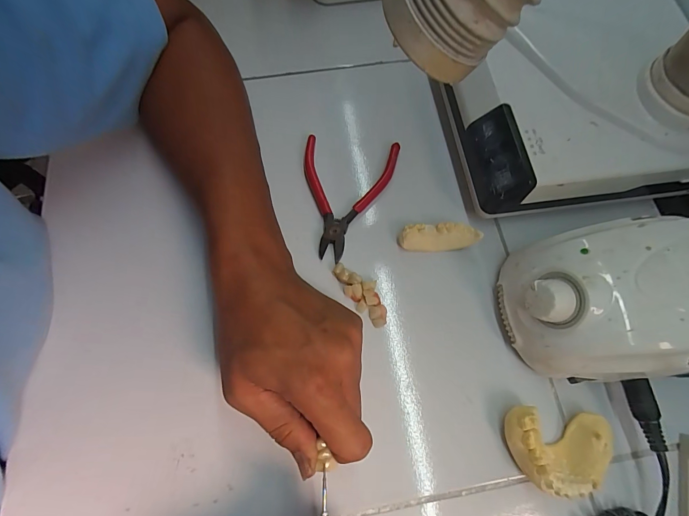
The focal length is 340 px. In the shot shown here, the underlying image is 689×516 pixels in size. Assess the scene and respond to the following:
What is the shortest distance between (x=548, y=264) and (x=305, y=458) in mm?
206

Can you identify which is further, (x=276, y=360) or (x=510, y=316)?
(x=510, y=316)

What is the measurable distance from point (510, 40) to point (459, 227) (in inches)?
5.90

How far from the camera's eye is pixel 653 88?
0.24 metres

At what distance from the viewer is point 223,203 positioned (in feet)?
0.83

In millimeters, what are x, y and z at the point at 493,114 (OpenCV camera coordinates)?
(120, -115, 271)

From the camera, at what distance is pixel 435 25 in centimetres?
16.1

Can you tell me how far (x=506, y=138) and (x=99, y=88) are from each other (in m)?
0.29

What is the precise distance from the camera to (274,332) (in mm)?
208

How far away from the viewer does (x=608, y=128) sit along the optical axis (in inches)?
10.11

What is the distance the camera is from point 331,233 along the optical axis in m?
0.29

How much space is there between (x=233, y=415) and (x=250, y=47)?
50.2 cm

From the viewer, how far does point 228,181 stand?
0.26m

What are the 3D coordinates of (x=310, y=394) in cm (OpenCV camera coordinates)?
(-1.9, 7.7, 19.0)

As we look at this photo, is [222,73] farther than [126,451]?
Yes

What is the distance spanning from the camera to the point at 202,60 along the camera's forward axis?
273mm

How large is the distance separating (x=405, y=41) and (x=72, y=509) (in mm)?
357

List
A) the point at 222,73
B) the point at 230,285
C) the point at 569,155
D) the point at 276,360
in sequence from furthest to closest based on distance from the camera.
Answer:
the point at 222,73 > the point at 569,155 > the point at 230,285 > the point at 276,360

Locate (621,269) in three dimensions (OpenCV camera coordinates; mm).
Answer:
(174, 8, 207)

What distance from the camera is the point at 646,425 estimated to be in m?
0.22

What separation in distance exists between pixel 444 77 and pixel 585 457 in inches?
10.32

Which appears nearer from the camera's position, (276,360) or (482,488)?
(276,360)

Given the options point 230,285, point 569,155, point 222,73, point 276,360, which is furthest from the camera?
point 222,73
